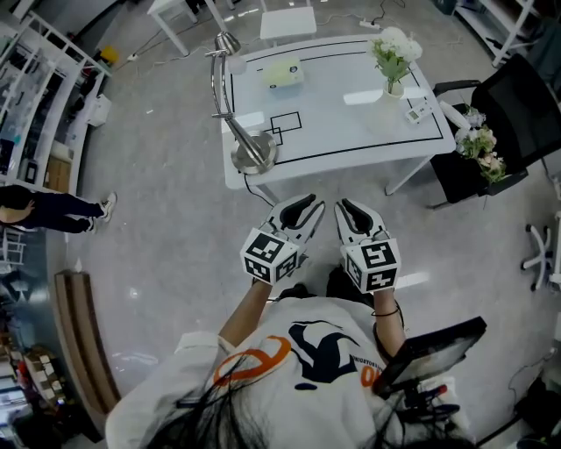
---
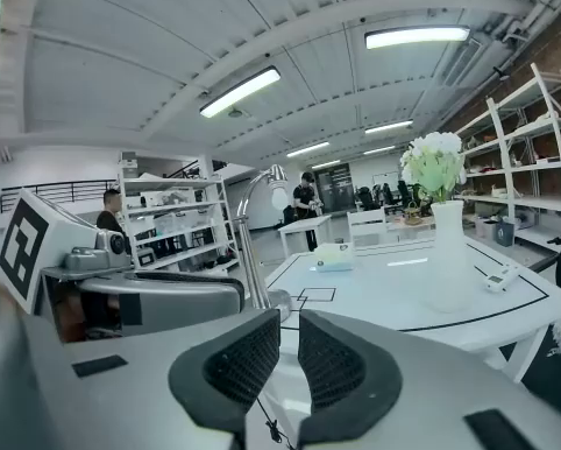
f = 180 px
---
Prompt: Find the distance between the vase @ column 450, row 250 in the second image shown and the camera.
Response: Roughly 0.23 metres

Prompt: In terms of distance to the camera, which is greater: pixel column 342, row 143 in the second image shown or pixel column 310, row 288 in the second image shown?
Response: Pixel column 342, row 143 in the second image shown

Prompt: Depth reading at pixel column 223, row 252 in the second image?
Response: Roughly 3.90 metres

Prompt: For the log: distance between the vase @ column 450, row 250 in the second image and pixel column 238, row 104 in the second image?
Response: Roughly 3.28 metres

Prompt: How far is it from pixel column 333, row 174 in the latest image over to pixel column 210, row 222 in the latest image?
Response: Roughly 3.69 metres

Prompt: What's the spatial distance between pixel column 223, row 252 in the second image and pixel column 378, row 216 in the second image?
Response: Roughly 3.33 metres

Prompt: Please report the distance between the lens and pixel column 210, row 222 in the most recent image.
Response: Roughly 3.26 metres

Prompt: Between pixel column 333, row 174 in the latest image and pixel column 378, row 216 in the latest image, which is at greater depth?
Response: Pixel column 333, row 174 in the latest image

